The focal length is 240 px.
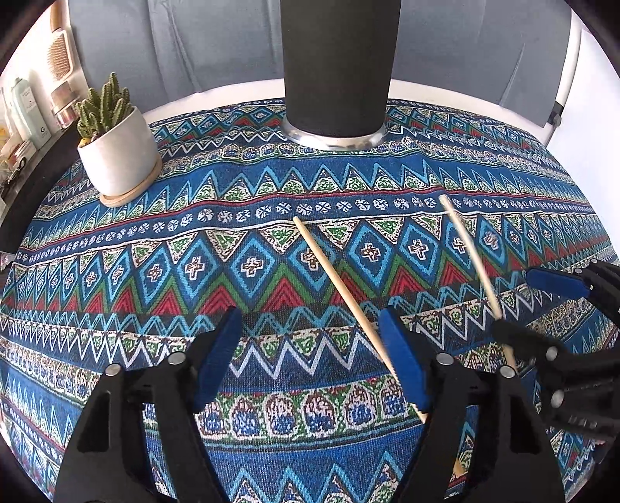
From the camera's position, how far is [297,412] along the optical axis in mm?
96

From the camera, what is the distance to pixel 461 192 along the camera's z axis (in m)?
0.18

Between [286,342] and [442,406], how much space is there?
0.275 feet

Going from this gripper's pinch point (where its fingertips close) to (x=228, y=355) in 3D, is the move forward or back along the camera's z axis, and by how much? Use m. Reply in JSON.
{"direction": "back", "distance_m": 0.041}

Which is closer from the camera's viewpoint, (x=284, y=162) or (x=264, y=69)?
(x=284, y=162)

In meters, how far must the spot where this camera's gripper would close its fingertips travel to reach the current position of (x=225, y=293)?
0.05

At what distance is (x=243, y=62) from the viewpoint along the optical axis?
11.80 inches

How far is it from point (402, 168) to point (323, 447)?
0.22 meters

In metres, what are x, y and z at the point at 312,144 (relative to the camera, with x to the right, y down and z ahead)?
(0.003, -0.102, 0.211)

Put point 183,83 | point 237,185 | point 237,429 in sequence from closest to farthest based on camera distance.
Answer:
point 237,429 → point 237,185 → point 183,83

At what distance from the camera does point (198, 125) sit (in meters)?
0.25

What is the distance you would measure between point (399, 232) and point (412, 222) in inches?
0.61

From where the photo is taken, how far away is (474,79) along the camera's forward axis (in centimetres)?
31.8

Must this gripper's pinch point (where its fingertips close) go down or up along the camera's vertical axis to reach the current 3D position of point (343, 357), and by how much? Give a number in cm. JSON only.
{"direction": "down", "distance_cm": 1.9}

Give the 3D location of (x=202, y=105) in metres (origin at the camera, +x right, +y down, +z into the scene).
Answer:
(-0.194, -0.267, 0.344)

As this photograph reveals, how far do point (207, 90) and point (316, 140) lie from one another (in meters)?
0.30

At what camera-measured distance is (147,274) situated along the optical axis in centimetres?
13.7

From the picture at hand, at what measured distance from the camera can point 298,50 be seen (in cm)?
14.5

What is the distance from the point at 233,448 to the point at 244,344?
0.190 feet

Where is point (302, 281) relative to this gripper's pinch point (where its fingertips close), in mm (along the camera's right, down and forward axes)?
(-4, -18, 5)

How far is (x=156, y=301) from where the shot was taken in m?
0.13

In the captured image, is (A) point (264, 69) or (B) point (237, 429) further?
(A) point (264, 69)

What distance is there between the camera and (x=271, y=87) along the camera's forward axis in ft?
1.13

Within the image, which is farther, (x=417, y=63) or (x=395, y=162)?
(x=417, y=63)

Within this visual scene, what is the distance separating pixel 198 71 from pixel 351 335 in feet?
1.49

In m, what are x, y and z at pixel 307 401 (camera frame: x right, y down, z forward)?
(-0.001, 0.072, 0.100)

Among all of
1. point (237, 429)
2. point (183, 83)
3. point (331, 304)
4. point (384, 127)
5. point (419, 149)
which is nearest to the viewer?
point (237, 429)
